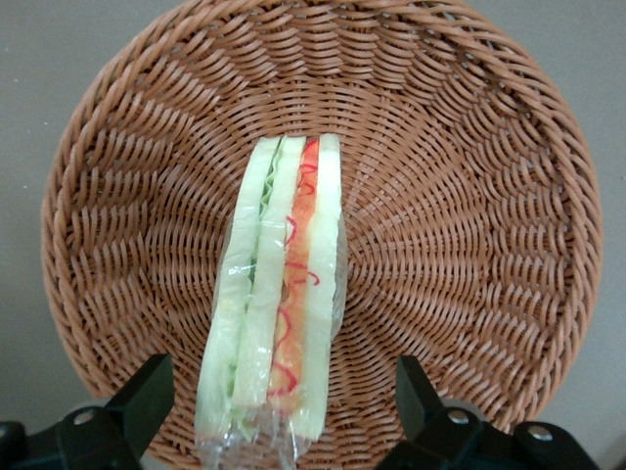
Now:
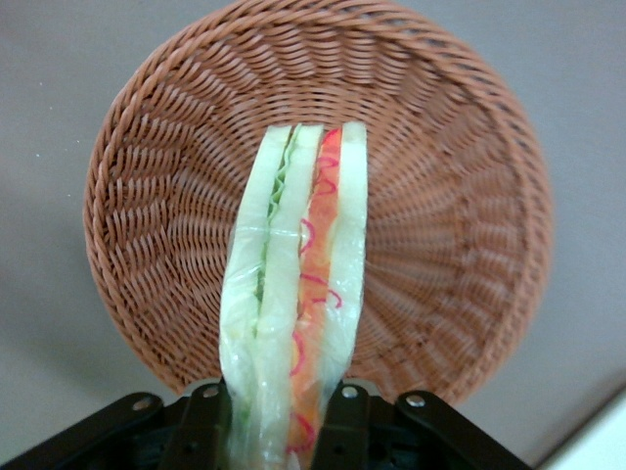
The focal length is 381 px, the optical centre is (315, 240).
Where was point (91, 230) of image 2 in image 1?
[51, 228]
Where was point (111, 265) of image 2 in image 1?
[72, 275]
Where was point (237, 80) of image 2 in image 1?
[252, 68]
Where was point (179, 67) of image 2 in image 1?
[188, 40]
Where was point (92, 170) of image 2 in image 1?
[62, 153]
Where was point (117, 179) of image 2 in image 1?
[93, 168]
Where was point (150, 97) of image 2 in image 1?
[147, 72]
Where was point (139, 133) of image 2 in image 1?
[128, 115]
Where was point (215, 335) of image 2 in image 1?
[191, 367]
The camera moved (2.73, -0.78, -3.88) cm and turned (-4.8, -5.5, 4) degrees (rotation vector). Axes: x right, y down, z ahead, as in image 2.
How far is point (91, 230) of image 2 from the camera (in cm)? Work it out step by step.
Match in image 1: (51, 228)
Lens distortion: small
Corrected for the turn = (51, 228) rotated by (4.8, 5.5, -4) degrees = (100, 214)
Disparity in y = 214 - 230 = -16 px
Pixels from centre = 214 - 240 = -26 px
Depth = (focal length × move down - pixels from centre × move ahead) / disparity = (381 × (-0.78) - (-26) × (-3.88)) / (-16) = (-297.18 - 100.88) / (-16) = -398.06 / (-16) = 24.9 cm
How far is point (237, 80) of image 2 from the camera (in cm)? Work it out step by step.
Match in image 1: (252, 68)
Lens distortion: small
Corrected for the turn = (252, 68) rotated by (4.8, 5.5, -4) degrees = (274, 34)
Disparity in y = 34 - 80 = -46 px
Pixels from centre = 34 - 240 = -206 px
Depth = (focal length × move down - pixels from centre × move ahead) / disparity = (381 × (-0.78) - (-206) × (-3.88)) / (-46) = (-297.18 - 799.28) / (-46) = -1096.46 / (-46) = 23.8 cm
